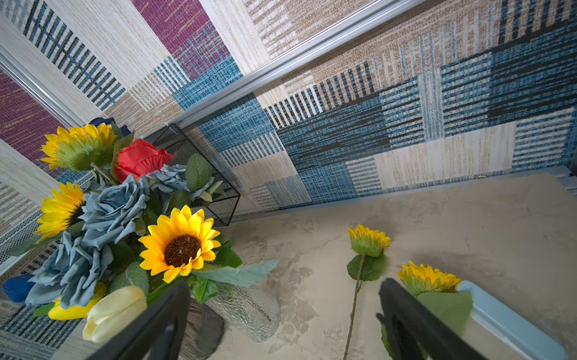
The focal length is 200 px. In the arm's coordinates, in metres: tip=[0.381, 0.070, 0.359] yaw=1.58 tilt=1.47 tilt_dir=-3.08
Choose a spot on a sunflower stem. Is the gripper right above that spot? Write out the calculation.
Sunflower stem: pixel (357, 286)
Spot straight below the gripper: below the image
Offset right in the image ≈ -0.005 m
Offset up in the image ≈ 0.171 m
Image right, in the arm's axes = (cos(yaw), sin(yaw)) = (cos(1.58), sin(1.58)) = (-0.009, 1.000)
Image up, in the arm's axes = (-sin(yaw), cos(yaw)) = (-1.000, -0.009)
Move = offset right × image right + offset up × image up = -0.005 × (-0.009, 1.000) + 0.171 × (-1.000, -0.009) = (-0.171, -0.007) m
New position = tip + move = (0.381, 0.070) + (-0.171, -0.007) = (0.210, 0.063) m
Distance to move = √((-0.171)² + (-0.007)²) = 0.171 m
Lined up (within 0.02 m)? 0.171 ≥ 0.02, so no
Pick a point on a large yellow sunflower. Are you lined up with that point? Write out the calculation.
Large yellow sunflower: pixel (179, 243)
Spot straight below the gripper: below the image
Offset right in the image ≈ -0.140 m
Offset up in the image ≈ 0.095 m
Image right, in the arm's axes = (cos(yaw), sin(yaw)) = (cos(1.58), sin(1.58)) = (-0.009, 1.000)
Image up, in the arm's axes = (-sin(yaw), cos(yaw)) = (-1.000, -0.009)
Move = offset right × image right + offset up × image up = -0.140 × (-0.009, 1.000) + 0.095 × (-1.000, -0.009) = (-0.094, -0.141) m
New position = tip + move = (0.381, 0.070) + (-0.094, -0.141) = (0.287, -0.071) m
Distance to move = √((-0.094)² + (-0.141)²) = 0.169 m
Lined up (within 0.02 m)? 0.169 ≥ 0.02, so no
